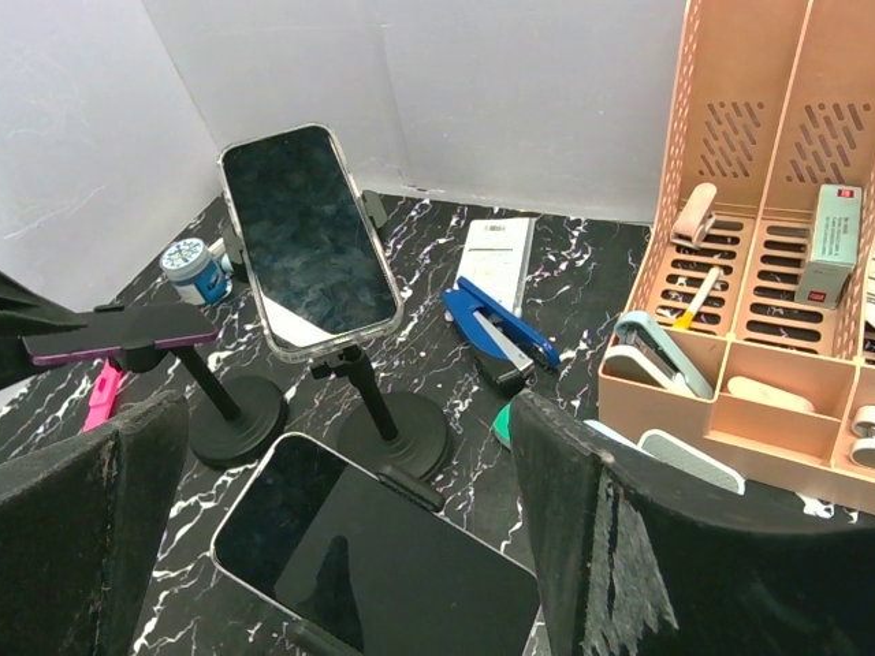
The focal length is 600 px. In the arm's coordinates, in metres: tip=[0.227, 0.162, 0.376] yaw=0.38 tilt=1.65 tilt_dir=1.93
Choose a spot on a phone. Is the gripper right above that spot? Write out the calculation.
Phone: pixel (330, 304)
Going straight down, the gripper lands at: (463, 622)
Gap right in the picture ≈ -0.042 m
Gap up in the picture ≈ 0.143 m
Picture right, in the arm's axes = (cos(yaw), sin(yaw)) = (cos(0.38), sin(0.38)) = (0.929, 0.371)
Picture up, in the arm's axes = (-sin(yaw), cos(yaw)) = (-0.371, 0.929)
Move = gap right * picture right + gap up * picture up = -0.042 * (0.929, 0.371) + 0.143 * (-0.371, 0.929) = (-0.092, 0.117) m
Target = tip + move = (0.227, 0.162) + (-0.092, 0.117) = (0.135, 0.279) m
Length of the move = sqrt((-0.092)^2 + 0.117^2) = 0.149 m
Lined up (within 0.02 m)? 0.149 >= 0.02, so no
